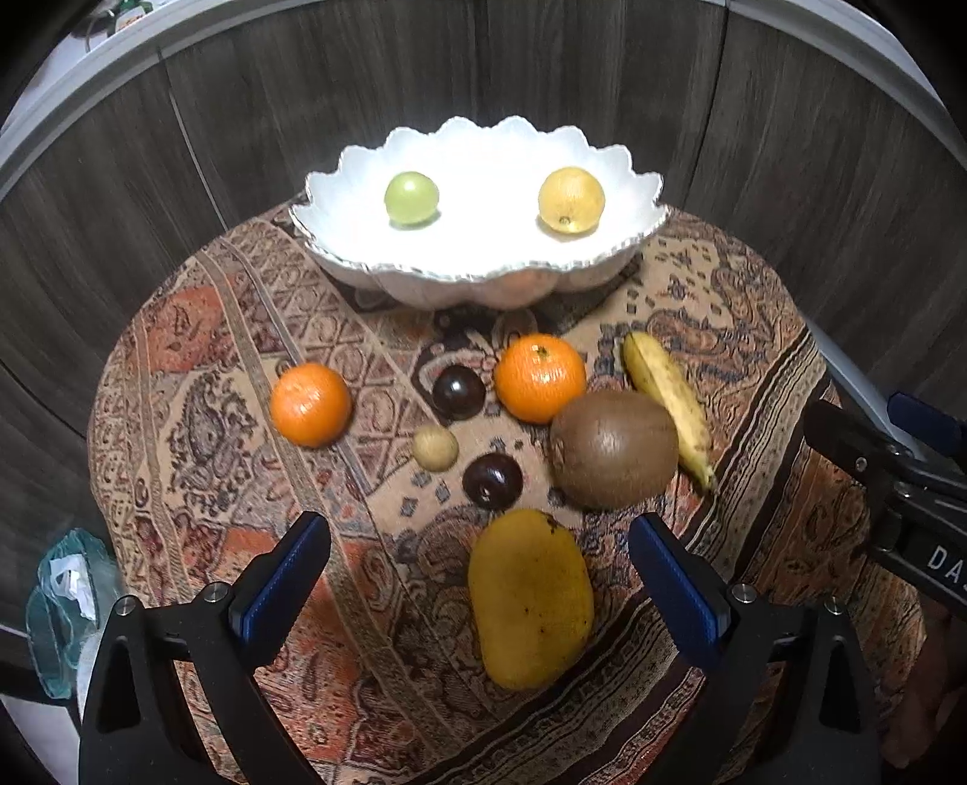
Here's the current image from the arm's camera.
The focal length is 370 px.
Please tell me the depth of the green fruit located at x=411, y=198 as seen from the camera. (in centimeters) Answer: The camera is separated from the green fruit located at x=411, y=198 by 25.6 cm.
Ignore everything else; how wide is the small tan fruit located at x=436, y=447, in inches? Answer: The small tan fruit located at x=436, y=447 is roughly 0.9 in across.
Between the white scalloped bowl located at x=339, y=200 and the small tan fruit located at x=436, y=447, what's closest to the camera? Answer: Checking the white scalloped bowl located at x=339, y=200 against the small tan fruit located at x=436, y=447, the one with less depth is the small tan fruit.
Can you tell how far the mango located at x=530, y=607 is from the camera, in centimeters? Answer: Relative to the camera, the mango located at x=530, y=607 sits at a depth of 12.2 cm.
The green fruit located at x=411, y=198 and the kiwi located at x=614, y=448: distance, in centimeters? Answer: The Euclidean distance from the green fruit located at x=411, y=198 to the kiwi located at x=614, y=448 measures 24.0 cm.
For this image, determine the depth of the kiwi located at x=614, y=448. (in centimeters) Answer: The z-distance from the camera to the kiwi located at x=614, y=448 is 14.3 cm.
